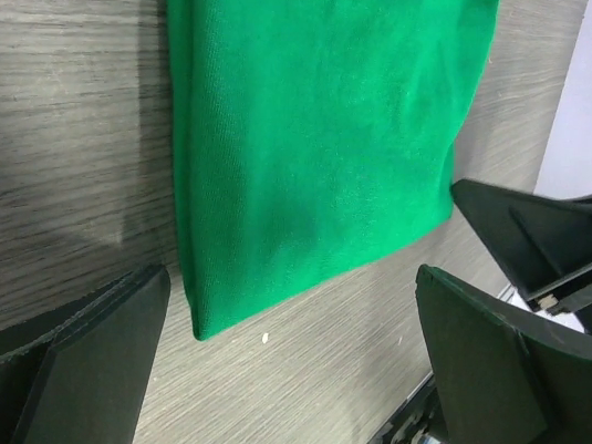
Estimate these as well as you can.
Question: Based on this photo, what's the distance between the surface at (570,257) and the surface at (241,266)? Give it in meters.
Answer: It comes to 0.206 m.

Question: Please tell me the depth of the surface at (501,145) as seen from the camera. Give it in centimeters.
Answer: Depth: 41.5 cm.

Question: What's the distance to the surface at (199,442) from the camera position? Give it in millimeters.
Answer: 202 mm, roughly.

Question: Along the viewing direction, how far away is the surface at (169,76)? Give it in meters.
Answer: Looks like 0.134 m.

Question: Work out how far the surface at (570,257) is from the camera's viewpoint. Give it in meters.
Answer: Depth: 0.249 m.

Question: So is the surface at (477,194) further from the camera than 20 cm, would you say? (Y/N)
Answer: Y.

